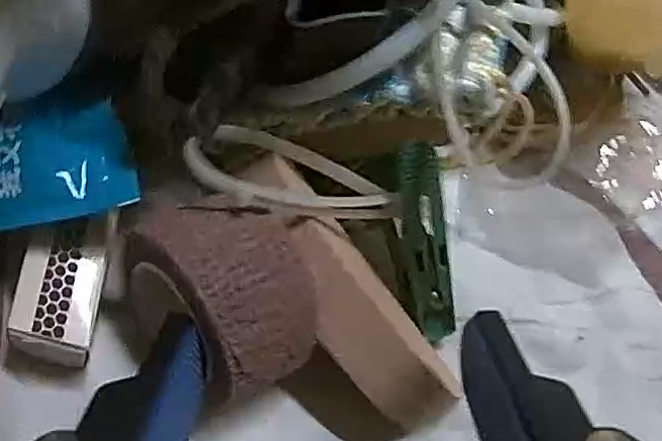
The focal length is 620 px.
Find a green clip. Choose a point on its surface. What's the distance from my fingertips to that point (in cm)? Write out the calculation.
Where the fingertips would meet: at (326, 330), depth ≈ 13.1 cm
Green clip: at (415, 241), depth ≈ 15.5 cm
Forward = object depth − fingertip depth = 15.5 − 13.1 = 2.4 cm
Right of the fingertips ≈ 2.2 cm
Down from the fingertips ≈ -1.6 cm
Straight-line distance = √(forward² + right² + down²) = √(2.4² + 2.2² + (-1.6)²) = 3.6 cm
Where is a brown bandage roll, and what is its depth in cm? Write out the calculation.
Position in the image: (230, 268)
Opposite edges: (180, 206), (269, 385)
Size in the image = √((269 − 180)² + (385 − 206)²) = 200 px
Real size ≈ 4.2 cm
Distance from the camera = focal length × real size / size in the image = 620 × 4.2 / 200 = 13.0 cm
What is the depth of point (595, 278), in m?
0.184
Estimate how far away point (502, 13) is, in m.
0.152
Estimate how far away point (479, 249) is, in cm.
18.0
